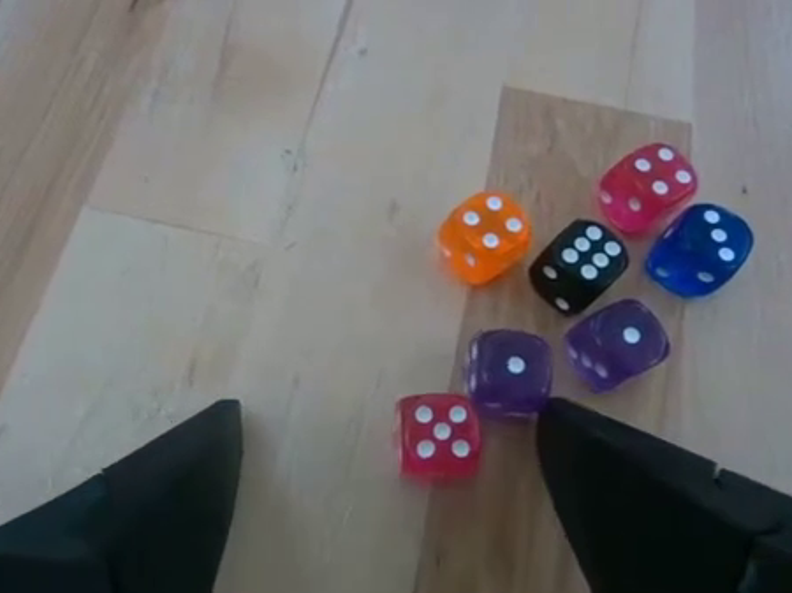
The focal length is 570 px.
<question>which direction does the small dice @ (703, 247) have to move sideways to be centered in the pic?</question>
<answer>left</answer>
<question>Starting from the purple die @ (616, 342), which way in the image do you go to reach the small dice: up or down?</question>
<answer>up</answer>
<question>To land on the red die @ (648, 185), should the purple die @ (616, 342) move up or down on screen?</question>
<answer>up</answer>
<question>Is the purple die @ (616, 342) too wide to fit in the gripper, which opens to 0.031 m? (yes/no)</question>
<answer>no</answer>
